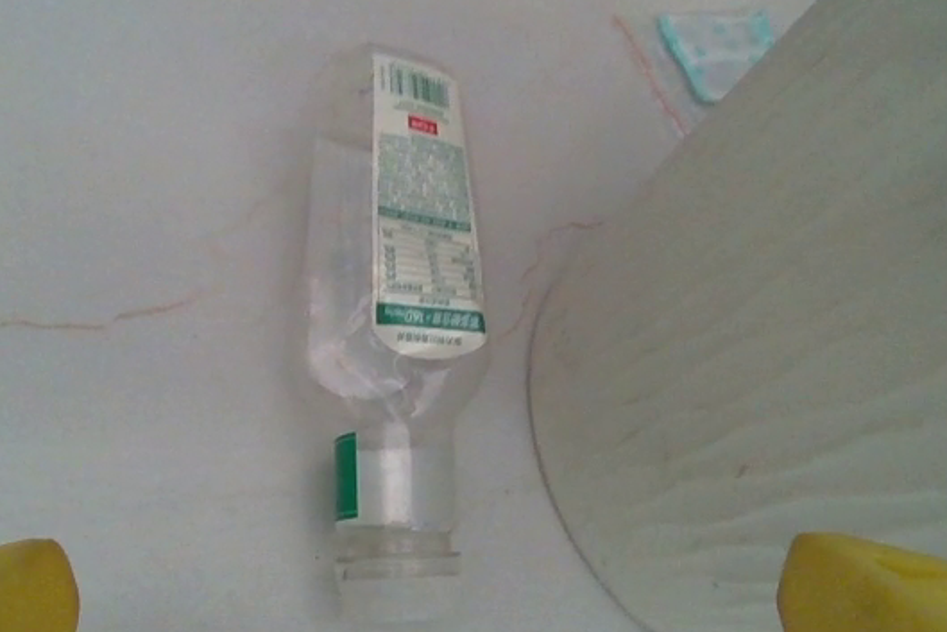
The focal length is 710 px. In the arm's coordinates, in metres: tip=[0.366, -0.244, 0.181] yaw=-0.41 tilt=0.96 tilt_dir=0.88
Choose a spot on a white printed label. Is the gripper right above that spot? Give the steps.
White printed label: at (425, 251)
Where the gripper would land: (245, 625)
Gap right in the image ≈ 0.041 m
Gap up in the image ≈ 0.115 m
Image right, in the arm's axes = (cos(yaw), sin(yaw)) = (cos(-0.41), sin(-0.41)) = (0.917, -0.399)
Image up, in the arm's axes = (-sin(yaw), cos(yaw)) = (0.399, 0.917)
Move = gap right × image right + gap up × image up = 0.041 × (0.917, -0.399) + 0.115 × (0.399, 0.917) = (0.083, 0.089) m
Goal = tip + move = (0.366, -0.244) + (0.083, 0.089) = (0.449, -0.155) m
Length of the move = √(0.083² + 0.089²) = 0.122 m
Lined up (within 0.02 m)? 0.122 ≥ 0.02, so no
